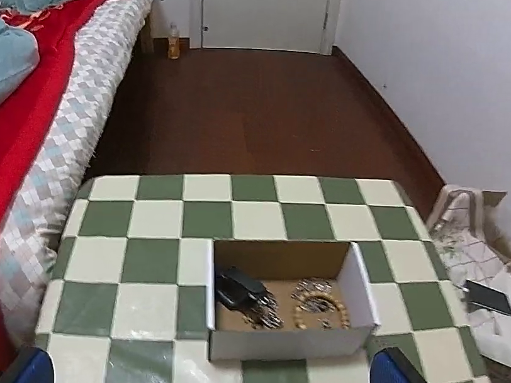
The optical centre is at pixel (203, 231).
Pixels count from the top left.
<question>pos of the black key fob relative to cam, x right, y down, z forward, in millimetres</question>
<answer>(33, 64, 440)</answer>
